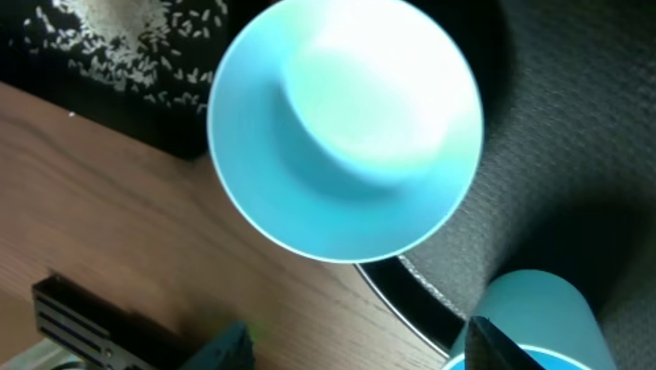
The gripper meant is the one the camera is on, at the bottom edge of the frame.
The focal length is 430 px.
[request] Up or down from the gripper's aim in the wrist cam: how far to the round tray at pixel 601,119?
[reply] Up: 2.3 cm.
[request] Depth estimate for the round tray at pixel 601,119, please.
[reply] 19.5 cm.
[request] Looking down from my wrist, is the round tray at pixel 601,119 off to my left?
[reply] No.
